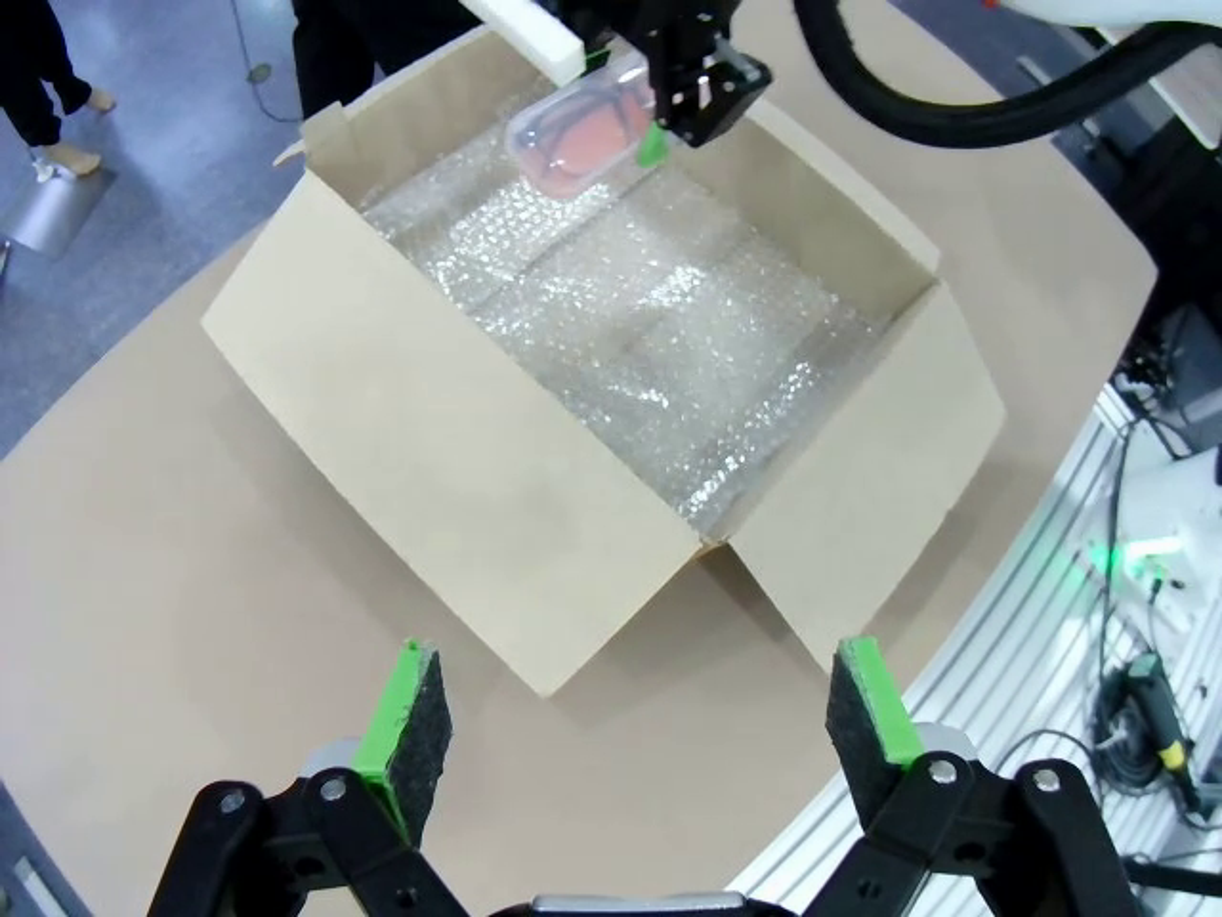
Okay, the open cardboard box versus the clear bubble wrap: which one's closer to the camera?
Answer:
The open cardboard box.
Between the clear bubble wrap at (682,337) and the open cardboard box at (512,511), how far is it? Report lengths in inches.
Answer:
7.7in.
